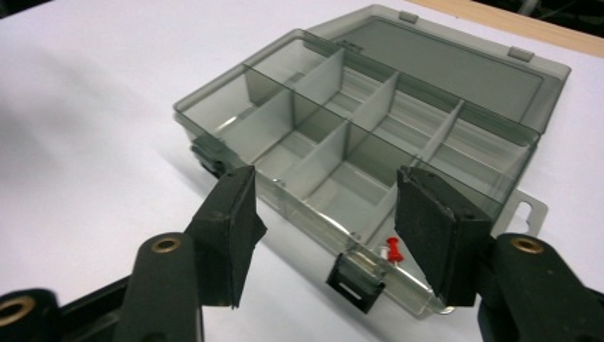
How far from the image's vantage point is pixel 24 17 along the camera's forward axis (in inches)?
14.21

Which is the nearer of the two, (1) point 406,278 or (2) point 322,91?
(1) point 406,278

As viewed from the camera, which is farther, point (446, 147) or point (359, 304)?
point (446, 147)

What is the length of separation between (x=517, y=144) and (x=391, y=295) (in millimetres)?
129

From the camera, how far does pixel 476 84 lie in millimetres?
273

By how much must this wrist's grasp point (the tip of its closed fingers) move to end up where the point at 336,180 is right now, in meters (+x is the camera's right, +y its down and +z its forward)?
(0.016, 0.000, 0.104)

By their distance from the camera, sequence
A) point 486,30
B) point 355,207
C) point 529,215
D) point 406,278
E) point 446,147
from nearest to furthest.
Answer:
point 406,278
point 529,215
point 355,207
point 446,147
point 486,30

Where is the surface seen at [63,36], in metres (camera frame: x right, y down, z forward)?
(-0.261, -0.147, 0.337)

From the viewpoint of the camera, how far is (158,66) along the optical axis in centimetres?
30.2

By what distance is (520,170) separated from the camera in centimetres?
17.3

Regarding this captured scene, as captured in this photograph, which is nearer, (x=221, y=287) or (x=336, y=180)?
(x=221, y=287)

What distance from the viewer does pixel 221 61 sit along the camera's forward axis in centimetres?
30.6

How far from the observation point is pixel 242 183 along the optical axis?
8.7 centimetres

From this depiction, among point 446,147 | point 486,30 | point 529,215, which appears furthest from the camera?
point 486,30

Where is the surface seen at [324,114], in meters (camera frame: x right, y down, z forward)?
(0.015, -0.037, 0.206)

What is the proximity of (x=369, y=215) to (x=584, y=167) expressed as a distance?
0.165 metres

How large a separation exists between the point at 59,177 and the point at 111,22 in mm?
225

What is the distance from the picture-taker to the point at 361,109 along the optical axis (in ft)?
0.663

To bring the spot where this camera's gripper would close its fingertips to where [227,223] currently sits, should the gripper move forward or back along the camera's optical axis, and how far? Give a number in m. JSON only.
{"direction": "back", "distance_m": 0.042}

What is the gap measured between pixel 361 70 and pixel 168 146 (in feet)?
0.529

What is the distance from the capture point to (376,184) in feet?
0.698

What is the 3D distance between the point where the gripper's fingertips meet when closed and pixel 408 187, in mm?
34

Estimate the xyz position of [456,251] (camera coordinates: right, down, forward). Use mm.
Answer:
(35, 18, 70)

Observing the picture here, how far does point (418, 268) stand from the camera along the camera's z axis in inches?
7.06

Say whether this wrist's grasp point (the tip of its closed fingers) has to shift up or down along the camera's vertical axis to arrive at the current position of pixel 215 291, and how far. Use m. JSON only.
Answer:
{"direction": "down", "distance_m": 0.022}

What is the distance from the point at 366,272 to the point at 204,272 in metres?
0.095

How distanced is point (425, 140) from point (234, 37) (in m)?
0.226
